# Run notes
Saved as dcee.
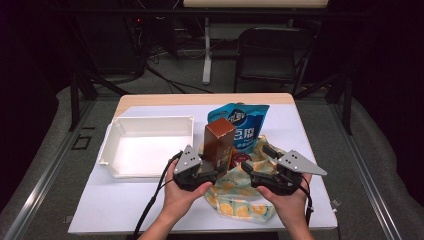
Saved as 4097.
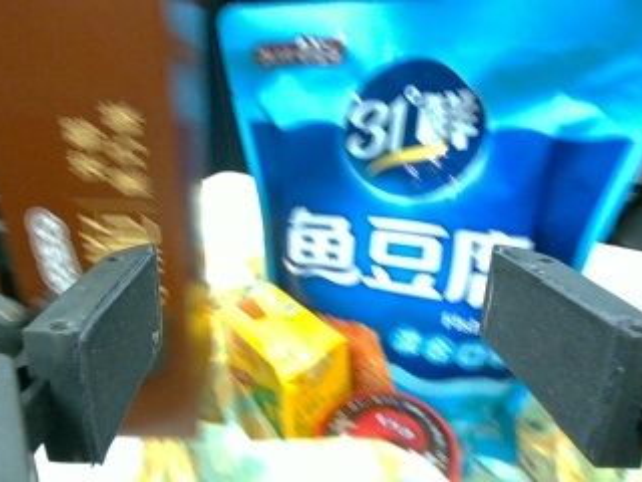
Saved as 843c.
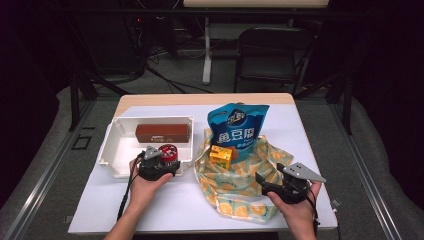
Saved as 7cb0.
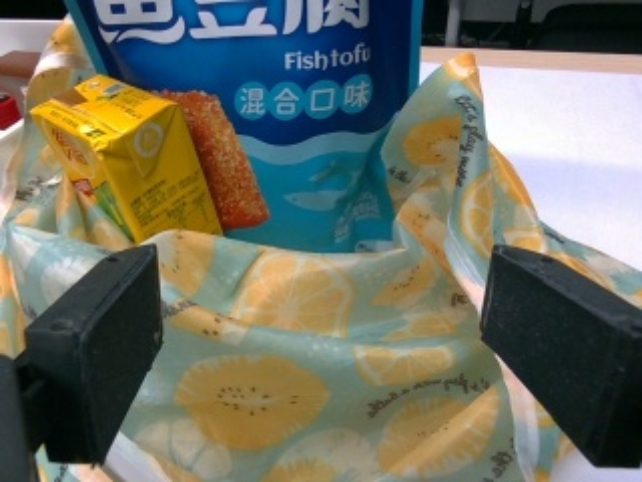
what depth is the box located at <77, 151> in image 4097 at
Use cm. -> approximately 11.1 cm
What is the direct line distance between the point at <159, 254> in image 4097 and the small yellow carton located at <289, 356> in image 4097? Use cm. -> approximately 10.3 cm
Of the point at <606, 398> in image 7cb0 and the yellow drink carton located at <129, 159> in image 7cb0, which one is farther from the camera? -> the yellow drink carton located at <129, 159> in image 7cb0
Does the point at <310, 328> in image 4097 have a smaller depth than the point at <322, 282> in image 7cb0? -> no
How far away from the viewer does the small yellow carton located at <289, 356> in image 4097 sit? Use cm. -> approximately 21.0 cm
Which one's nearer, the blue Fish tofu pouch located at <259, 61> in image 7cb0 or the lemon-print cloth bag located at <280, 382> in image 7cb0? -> the lemon-print cloth bag
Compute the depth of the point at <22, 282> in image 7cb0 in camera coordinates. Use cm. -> approximately 13.7 cm
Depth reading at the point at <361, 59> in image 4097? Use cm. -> approximately 19.8 cm
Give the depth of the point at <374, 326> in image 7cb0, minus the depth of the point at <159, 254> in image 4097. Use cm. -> 2.7 cm
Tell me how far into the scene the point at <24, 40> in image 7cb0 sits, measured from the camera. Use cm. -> approximately 40.7 cm
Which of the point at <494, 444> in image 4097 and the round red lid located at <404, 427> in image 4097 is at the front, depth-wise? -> the round red lid located at <404, 427> in image 4097
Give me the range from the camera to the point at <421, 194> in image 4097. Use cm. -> approximately 21.1 cm
